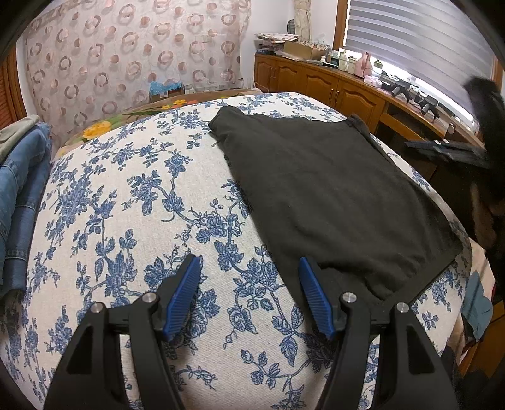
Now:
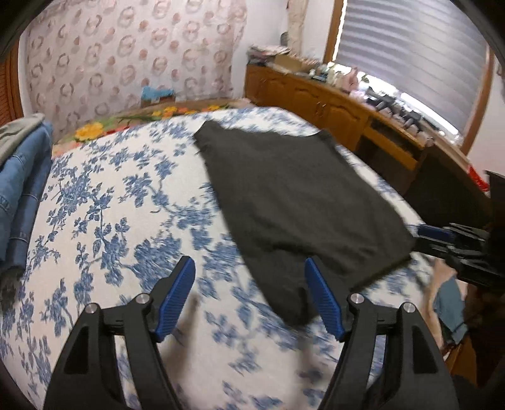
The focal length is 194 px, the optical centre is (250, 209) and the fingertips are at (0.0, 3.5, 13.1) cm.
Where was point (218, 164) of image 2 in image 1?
[241, 157]
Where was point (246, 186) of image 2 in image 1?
[277, 183]
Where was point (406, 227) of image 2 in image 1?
[449, 225]
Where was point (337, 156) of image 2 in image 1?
[370, 145]
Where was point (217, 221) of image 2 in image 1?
[248, 230]
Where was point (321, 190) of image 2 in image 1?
[359, 185]
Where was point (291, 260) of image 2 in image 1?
[340, 277]
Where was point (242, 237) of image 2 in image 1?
[281, 251]
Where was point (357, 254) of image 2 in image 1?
[406, 262]
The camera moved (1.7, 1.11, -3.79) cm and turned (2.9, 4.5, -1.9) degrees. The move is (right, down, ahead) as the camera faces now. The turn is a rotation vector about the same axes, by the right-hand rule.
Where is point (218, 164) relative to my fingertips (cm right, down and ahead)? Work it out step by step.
Match in image 1: (241, 157)
Lens distortion: small
Without the rotation = (241, 157) rotated by (-2.9, -4.5, 1.9) degrees = (227, 167)
Disparity in x = 227 - 218 = 9 px, too small to triangulate
Estimated depth ~ 21.9 cm
Right of the camera = (x - centre x) * depth / focal length = (218 - 250) * 21.9 / 194 = -3.6 cm
Down from the camera = (y - centre y) * depth / focal length = (164 - 209) * 21.9 / 194 = -5.1 cm
From the fingertips = (right, down, depth) - fingertips = (-3.6, -5.1, 21.9) - (0.0, 3.5, 13.1) = (-3.6, -8.6, 8.8) cm
Would closing now pinch that exact spot? no
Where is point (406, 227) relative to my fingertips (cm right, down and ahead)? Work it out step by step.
Match in image 1: (449, 225)
Lens distortion: too large to triangulate
Estimated depth ~ 19.8 cm
Right of the camera ~ 20.8 cm
Down from the camera ~ 2.4 cm
From the fingertips = (right, down, depth) - fingertips = (20.8, 2.4, 19.8) - (0.0, 3.5, 13.1) = (20.8, -1.1, 6.7) cm
Would closing now pinch that exact spot? no
